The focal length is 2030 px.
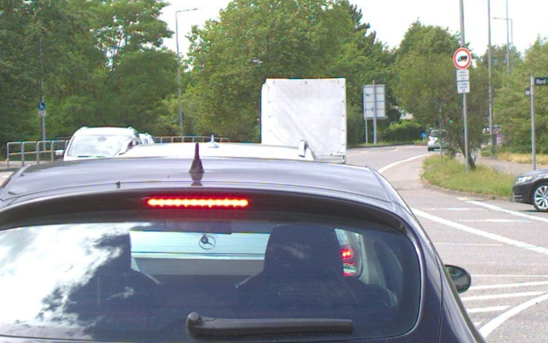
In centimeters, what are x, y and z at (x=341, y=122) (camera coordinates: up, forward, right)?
(133, 5544, 184)

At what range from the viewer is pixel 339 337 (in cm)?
535

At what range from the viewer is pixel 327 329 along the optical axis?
17.5ft

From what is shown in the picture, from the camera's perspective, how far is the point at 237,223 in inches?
206

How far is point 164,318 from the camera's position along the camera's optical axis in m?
5.43

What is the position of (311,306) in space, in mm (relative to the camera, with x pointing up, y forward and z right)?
(-356, 5435, 102)

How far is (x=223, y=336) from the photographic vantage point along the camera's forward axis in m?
5.36

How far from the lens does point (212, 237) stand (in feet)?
16.5

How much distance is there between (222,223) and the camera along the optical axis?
523 centimetres

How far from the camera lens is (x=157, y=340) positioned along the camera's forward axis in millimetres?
5278

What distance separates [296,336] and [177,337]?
32 centimetres

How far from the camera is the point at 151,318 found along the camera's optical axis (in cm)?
548

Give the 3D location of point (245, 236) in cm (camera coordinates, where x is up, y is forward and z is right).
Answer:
(-17, 525, -7)
